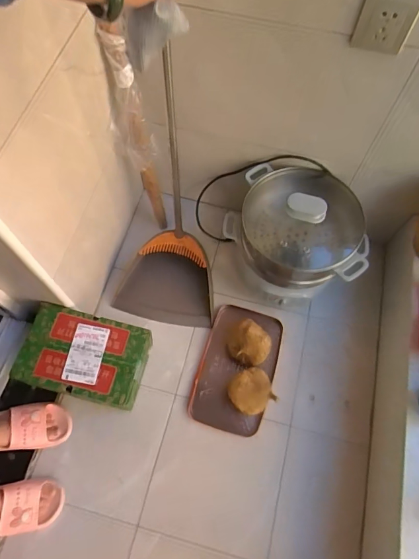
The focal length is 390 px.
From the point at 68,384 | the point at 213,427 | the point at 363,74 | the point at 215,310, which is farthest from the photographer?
the point at 215,310

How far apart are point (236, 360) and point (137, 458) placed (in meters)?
0.337

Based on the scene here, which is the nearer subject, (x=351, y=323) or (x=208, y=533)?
(x=208, y=533)

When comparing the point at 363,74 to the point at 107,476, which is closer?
the point at 363,74

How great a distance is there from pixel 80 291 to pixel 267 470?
2.024ft

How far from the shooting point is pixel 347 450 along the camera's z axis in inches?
36.49

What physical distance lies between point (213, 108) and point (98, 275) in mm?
509

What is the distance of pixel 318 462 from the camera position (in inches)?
36.45

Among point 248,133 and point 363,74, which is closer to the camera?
point 363,74

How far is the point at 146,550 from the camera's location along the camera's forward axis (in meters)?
0.846

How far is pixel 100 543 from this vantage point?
83.6 centimetres

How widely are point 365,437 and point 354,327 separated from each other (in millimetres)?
270

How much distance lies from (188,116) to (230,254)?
39.9cm

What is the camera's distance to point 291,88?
0.803 meters

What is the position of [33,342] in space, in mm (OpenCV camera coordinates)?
(-394, 141, 865)

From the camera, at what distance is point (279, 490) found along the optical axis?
906mm

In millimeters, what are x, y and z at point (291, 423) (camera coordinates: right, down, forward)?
(202, 356, 959)

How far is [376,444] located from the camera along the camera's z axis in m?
0.916

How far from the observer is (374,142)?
86.7 centimetres

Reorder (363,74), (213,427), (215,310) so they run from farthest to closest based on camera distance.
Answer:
(215,310) > (213,427) > (363,74)

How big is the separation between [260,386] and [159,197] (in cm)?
57.0

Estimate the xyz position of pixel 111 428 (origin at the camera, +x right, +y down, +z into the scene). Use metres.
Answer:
(-0.242, 0.368, 0.956)

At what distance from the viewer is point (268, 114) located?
87.6 cm
